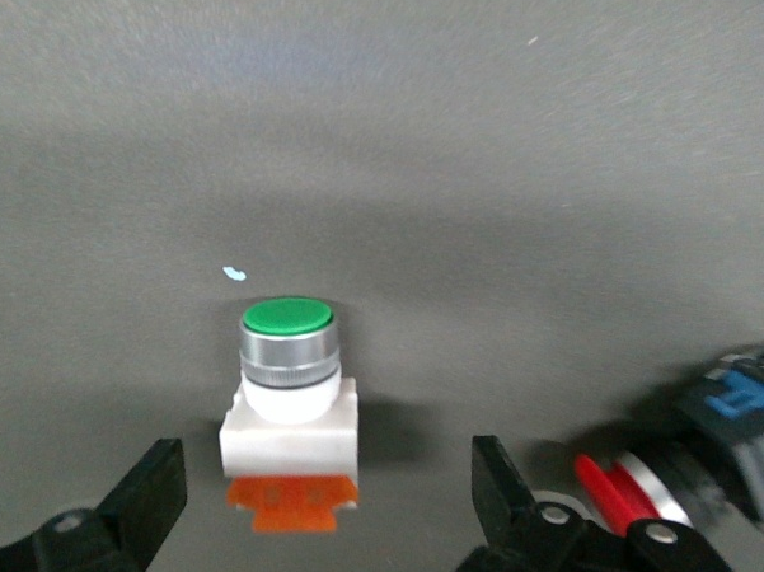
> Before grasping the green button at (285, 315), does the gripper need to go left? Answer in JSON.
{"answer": true}
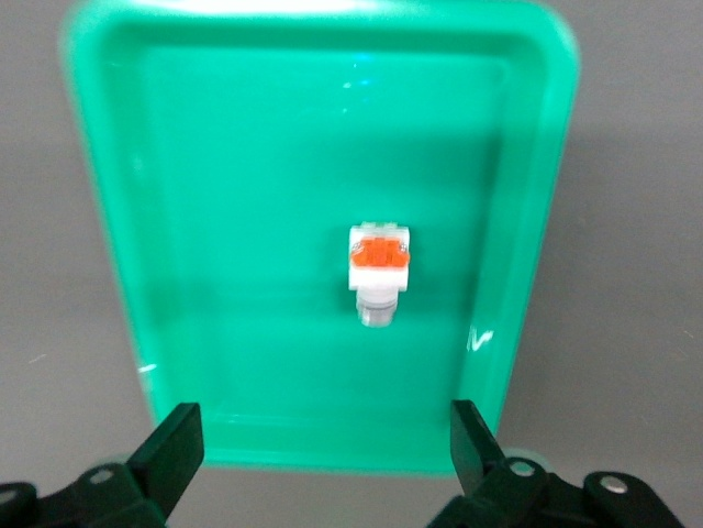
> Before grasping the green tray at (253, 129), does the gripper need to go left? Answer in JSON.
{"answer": true}
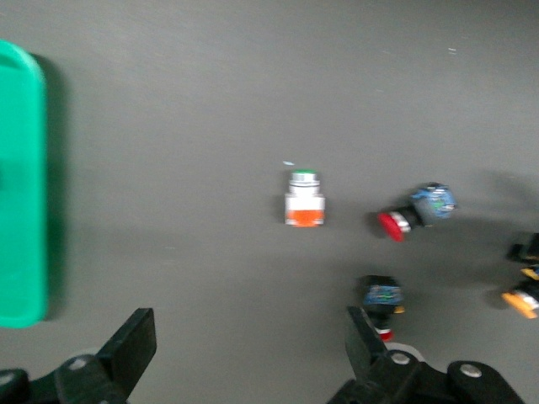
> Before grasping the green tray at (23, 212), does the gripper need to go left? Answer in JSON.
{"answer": true}
